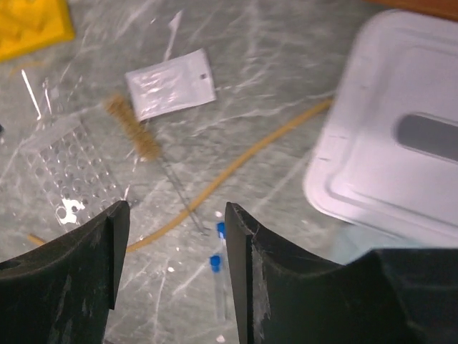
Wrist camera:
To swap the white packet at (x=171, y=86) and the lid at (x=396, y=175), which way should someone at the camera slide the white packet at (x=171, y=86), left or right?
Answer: Right.
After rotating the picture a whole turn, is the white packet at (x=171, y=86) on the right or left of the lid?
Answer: Left.
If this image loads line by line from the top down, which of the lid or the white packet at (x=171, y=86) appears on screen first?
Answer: The white packet.
